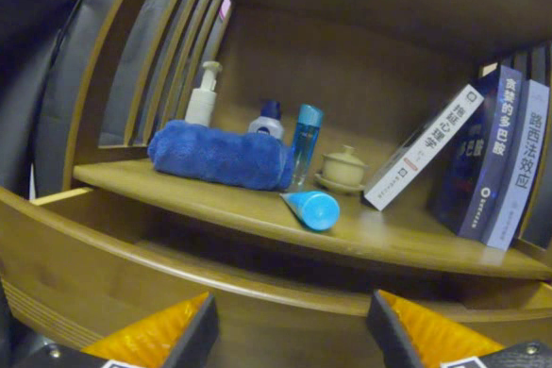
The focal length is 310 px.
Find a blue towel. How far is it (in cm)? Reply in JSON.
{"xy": [204, 153], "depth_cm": 31.8}
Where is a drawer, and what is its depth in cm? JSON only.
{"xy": [95, 266], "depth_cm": 14.0}
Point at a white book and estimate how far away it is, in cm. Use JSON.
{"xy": [426, 142], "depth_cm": 40.2}
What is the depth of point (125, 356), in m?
0.08
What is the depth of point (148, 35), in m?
0.53
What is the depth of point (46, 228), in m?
0.14
